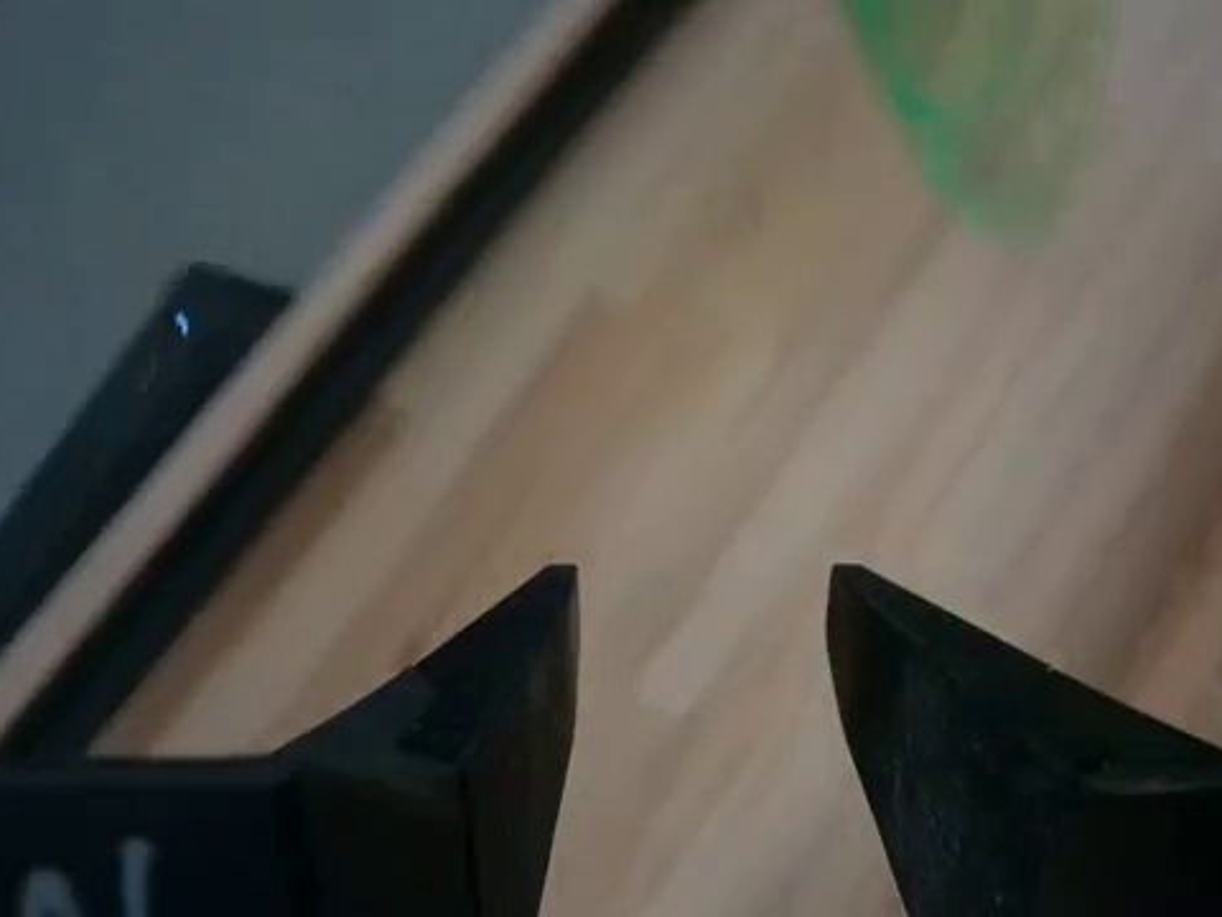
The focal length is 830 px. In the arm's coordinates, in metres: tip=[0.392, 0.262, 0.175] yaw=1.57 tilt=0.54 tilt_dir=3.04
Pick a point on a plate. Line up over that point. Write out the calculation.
Plate: at (981, 103)
Where the gripper would land: (643, 617)
Gap right in the image ≈ 0.132 m
Gap up in the image ≈ 0.198 m
Image right, in the arm's axes = (cos(yaw), sin(yaw)) = (cos(1.57), sin(1.57)) = (0.001, 1.000)
Image up, in the arm's axes = (-sin(yaw), cos(yaw)) = (-1.000, 0.001)
Move = gap right × image right + gap up × image up = 0.132 × (0.001, 1.000) + 0.198 × (-1.000, 0.001) = (-0.198, 0.132) m
Target = tip + move = (0.392, 0.262) + (-0.198, 0.132) = (0.194, 0.394) m
Distance to move = √((-0.198)² + 0.132²) = 0.238 m
Lined up before the move (within 0.02 m)? 0.238 ≥ 0.02, so no
